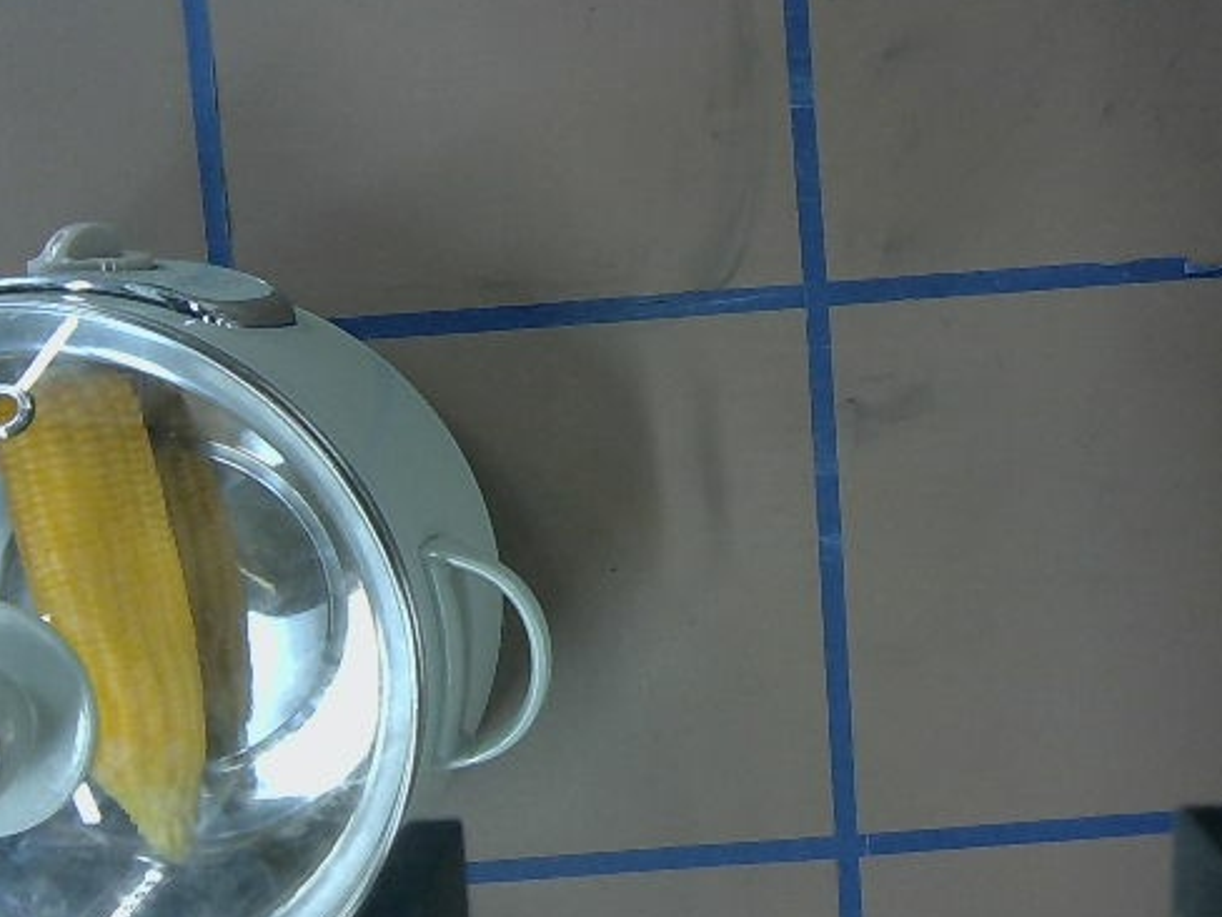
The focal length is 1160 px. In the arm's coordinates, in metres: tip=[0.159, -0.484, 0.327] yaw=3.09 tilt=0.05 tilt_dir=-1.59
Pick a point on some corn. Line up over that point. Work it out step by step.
Corn: at (98, 547)
Going straight down, the gripper lands at: (757, 512)
Offset right in the image ≈ -0.224 m
Offset up in the image ≈ 0.006 m (measured parallel to the ground, though from here the point appears below the landing spot)
Image right, in the arm's axes = (cos(yaw), sin(yaw)) = (cos(3.09), sin(3.09)) = (-0.999, 0.052)
Image up, in the arm's axes = (-sin(yaw), cos(yaw)) = (-0.052, -0.999)
Move = offset right × image right + offset up × image up = -0.224 × (-0.999, 0.052) + 0.006 × (-0.052, -0.999) = (0.223, -0.018) m
Goal = tip + move = (0.159, -0.484) + (0.223, -0.018) = (0.382, -0.502) m
Length of the move = √(0.223² + (-0.018)²) = 0.224 m
Lined up before moving (within 0.02 m)? 0.224 ≥ 0.02, so no
